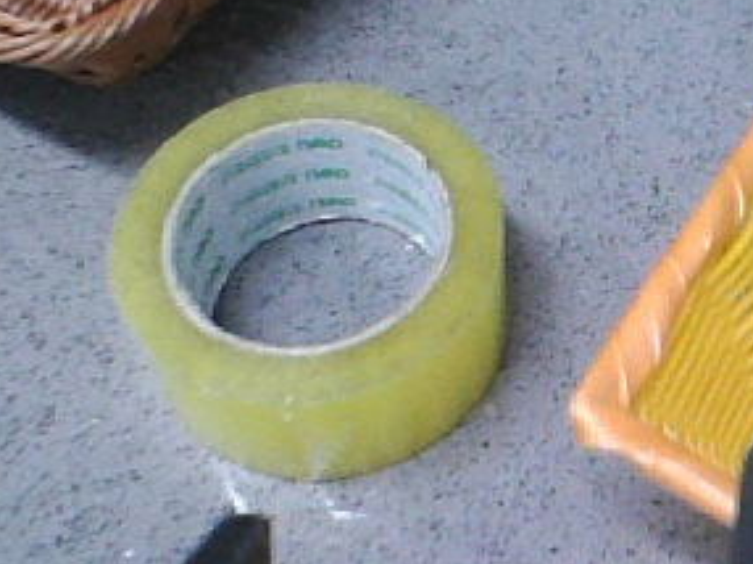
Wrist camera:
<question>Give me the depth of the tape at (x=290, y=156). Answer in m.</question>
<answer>0.393 m</answer>
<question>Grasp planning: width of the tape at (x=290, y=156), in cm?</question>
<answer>10.6 cm</answer>
